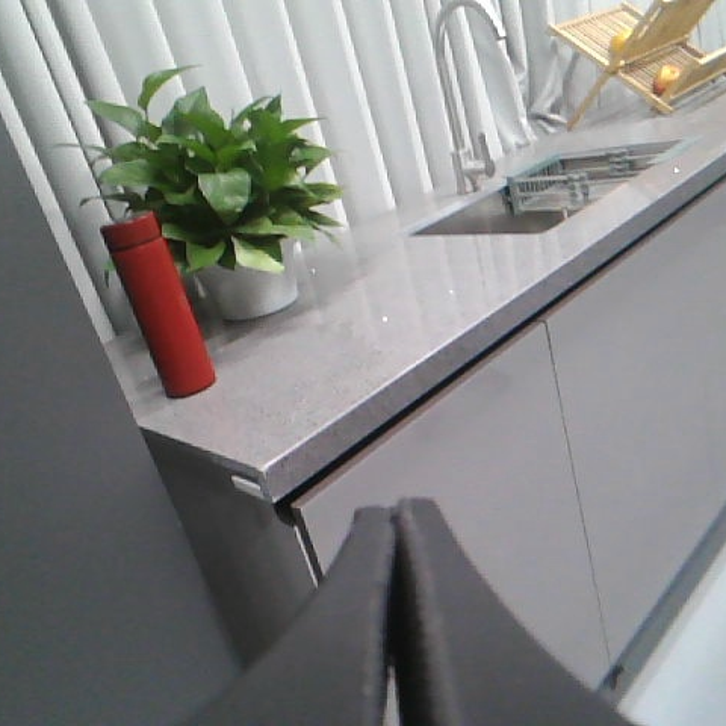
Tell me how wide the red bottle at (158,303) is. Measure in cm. roughly 6.4 cm
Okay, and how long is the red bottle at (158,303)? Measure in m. 0.230 m end to end.
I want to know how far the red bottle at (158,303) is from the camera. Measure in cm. Depth: 89.6 cm.
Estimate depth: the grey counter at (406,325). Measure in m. Around 0.994 m.
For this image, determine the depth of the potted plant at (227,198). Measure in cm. 100.1 cm or so.
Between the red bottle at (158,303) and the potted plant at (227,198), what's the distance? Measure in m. Around 0.190 m.
